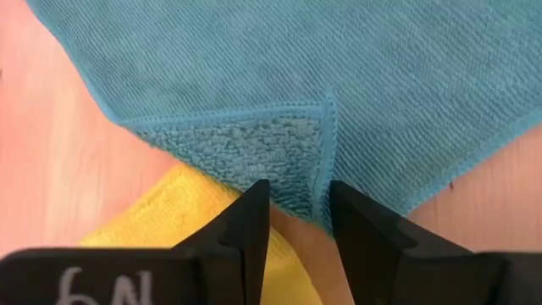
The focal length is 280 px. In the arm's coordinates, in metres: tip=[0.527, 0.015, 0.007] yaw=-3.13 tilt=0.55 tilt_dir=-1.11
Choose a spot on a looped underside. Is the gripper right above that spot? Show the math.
Looped underside: pixel (246, 148)
Going straight down, the gripper lands at: (300, 199)
Offset right in the picture ≈ -0.024 m
Offset up in the picture ≈ 0.022 m
Picture right, in the arm's axes = (cos(yaw), sin(yaw)) = (cos(-3.13), sin(-3.13)) = (-1.000, -0.012)
Picture up, in the arm's axes = (-sin(yaw), cos(yaw)) = (0.012, -1.000)
Move = offset right × picture right + offset up × picture up = -0.024 × (-1.000, -0.012) + 0.022 × (0.012, -1.000) = (0.024, -0.022) m
Goal = tip + move = (0.527, 0.015) + (0.024, -0.022) = (0.551, -0.007) m
Distance to move = √(0.024² + (-0.022)²) = 0.033 m
Lined up (within 0.02 m)? 0.033 ≥ 0.02, so no
